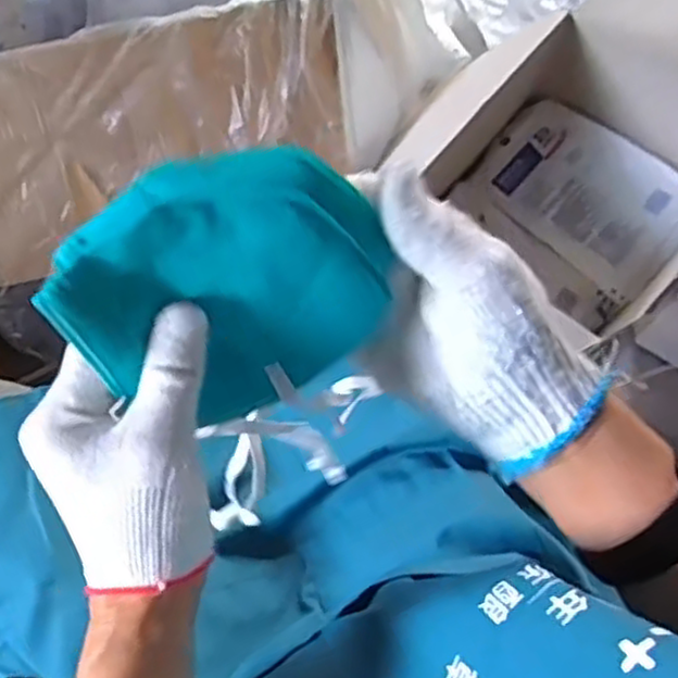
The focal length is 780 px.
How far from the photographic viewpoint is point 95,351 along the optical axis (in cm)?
29.4

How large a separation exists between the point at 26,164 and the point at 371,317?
1.566 feet

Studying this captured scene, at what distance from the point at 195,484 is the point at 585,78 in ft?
2.13

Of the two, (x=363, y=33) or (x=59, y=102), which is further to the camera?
(x=363, y=33)

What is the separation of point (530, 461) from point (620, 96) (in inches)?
21.12

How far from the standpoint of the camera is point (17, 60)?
65.8 cm

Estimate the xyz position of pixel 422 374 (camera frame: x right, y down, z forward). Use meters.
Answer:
(0.038, 0.017, 0.367)

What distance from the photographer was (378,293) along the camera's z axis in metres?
0.34

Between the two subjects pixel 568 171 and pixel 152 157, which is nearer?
pixel 152 157

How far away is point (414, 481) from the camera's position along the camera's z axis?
558 millimetres

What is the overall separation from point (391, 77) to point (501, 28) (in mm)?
551

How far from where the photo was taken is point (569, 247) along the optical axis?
0.81 metres

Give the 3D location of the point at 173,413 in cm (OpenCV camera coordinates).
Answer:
(-6.5, 2.9, 29.8)

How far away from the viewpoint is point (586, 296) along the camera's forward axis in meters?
0.80

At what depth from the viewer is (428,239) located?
32.5cm

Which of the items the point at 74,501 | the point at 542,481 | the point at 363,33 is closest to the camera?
the point at 74,501

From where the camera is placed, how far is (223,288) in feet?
1.02

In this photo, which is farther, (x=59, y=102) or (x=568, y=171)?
(x=568, y=171)

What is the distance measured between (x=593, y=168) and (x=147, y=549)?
2.168ft

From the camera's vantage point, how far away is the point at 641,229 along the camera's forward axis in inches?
31.24

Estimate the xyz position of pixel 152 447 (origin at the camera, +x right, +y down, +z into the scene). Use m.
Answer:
(-0.072, 0.042, 0.292)

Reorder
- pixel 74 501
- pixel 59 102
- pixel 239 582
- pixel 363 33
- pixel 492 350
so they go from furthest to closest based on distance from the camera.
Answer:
pixel 363 33 > pixel 59 102 > pixel 239 582 > pixel 492 350 > pixel 74 501

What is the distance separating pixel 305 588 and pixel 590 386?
0.874 feet
